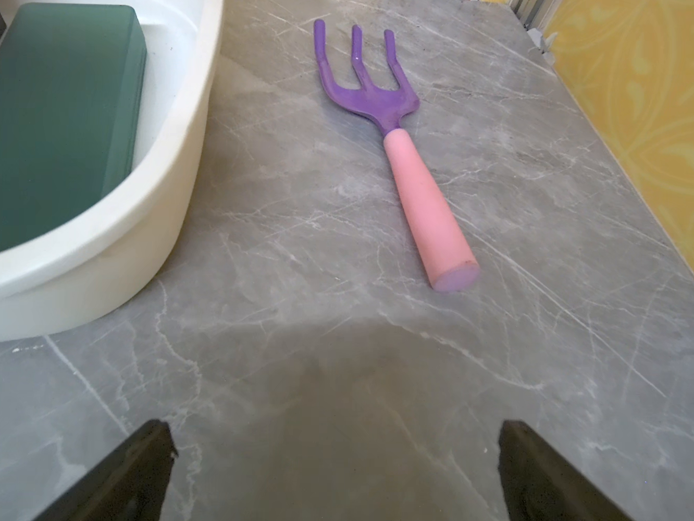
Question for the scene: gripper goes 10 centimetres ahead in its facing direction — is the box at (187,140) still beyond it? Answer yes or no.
no

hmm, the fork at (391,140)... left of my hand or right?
right

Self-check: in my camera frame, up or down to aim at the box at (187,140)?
up

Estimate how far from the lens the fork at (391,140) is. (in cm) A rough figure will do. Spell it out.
twenty-three centimetres

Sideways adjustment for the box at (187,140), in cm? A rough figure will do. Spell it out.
five centimetres left

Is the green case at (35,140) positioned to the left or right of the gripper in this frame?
left

